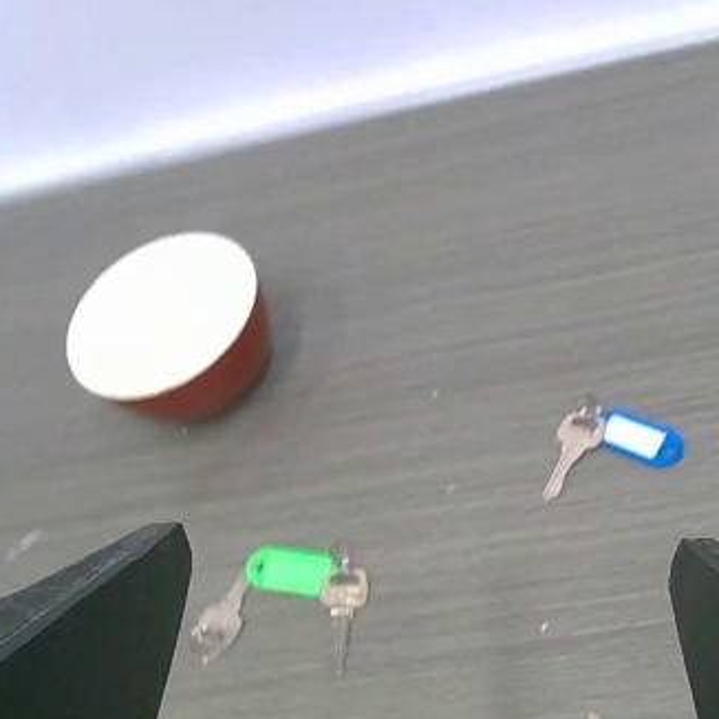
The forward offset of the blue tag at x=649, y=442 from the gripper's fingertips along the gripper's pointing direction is 20.3 cm.
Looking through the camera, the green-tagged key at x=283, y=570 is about 44.1 cm away.
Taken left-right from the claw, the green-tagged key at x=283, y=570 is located 7.8 cm left.
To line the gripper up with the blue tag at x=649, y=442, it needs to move 10.7 cm right.
